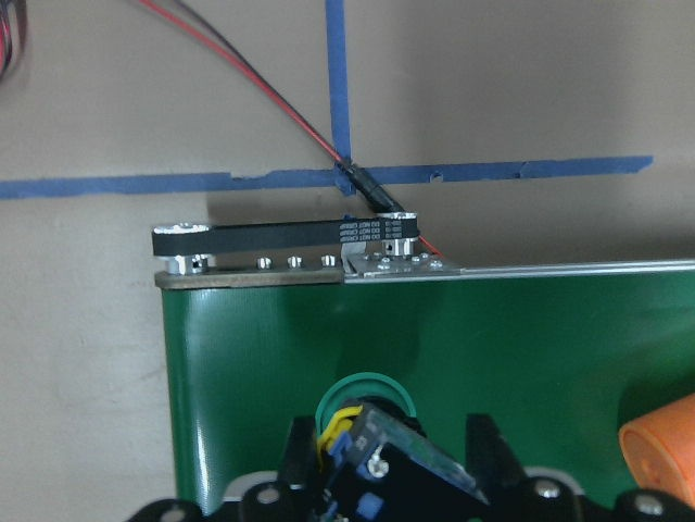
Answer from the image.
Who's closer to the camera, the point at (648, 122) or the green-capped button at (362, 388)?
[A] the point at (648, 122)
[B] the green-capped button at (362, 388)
[B]
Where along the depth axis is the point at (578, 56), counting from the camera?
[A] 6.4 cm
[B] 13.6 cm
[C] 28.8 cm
[C]
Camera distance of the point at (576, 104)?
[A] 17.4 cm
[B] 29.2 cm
[B]
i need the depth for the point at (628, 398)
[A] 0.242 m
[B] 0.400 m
[A]
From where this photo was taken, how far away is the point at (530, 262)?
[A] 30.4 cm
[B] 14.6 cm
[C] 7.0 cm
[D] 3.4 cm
[A]
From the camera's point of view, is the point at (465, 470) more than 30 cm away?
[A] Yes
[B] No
[B]
